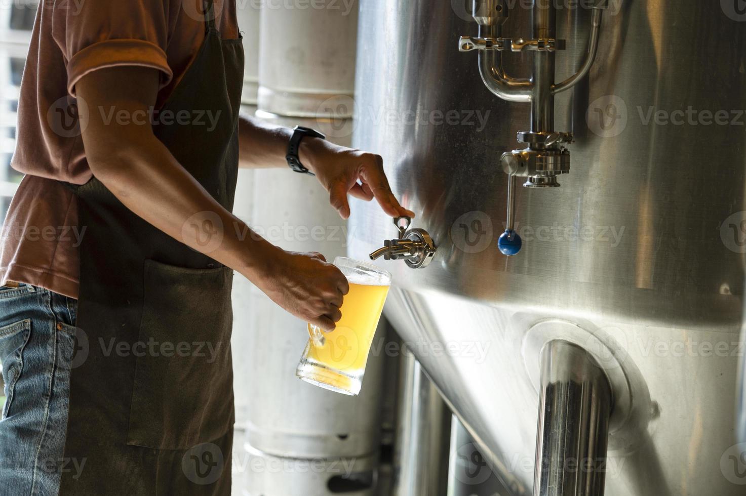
the beer glass at pixel <349, 333> major axis length (feet) ... 0.5
the curved pipe at pixel <588, 55> camera distance (feet) ... 4.1
real length of the apron pocket at pixel <182, 359> (feet) ... 0.7
